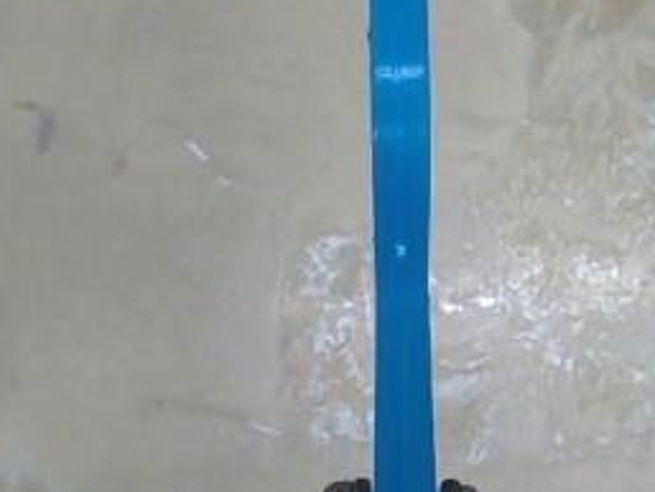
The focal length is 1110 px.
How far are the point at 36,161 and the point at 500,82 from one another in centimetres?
16.4

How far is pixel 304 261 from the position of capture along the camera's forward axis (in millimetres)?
390

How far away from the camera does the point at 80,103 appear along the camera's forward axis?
0.400 meters

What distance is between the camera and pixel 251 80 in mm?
398

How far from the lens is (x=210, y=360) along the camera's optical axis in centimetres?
38.8

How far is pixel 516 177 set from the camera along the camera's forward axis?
1.280 feet

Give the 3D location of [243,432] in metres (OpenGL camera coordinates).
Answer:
(-0.029, -0.065, -0.384)

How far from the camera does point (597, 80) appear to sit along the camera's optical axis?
393 millimetres

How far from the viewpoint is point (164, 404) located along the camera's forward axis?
0.387 metres

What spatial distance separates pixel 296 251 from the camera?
39.0 cm

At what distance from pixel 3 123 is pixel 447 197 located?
0.511 ft

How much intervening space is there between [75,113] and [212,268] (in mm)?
72

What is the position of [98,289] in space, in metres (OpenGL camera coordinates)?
(-0.079, -0.016, -0.392)

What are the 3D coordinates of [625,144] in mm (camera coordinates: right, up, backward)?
(106, 36, -390)

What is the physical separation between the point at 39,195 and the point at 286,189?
8.6 centimetres

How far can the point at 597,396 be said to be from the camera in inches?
14.95

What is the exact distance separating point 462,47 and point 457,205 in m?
0.056
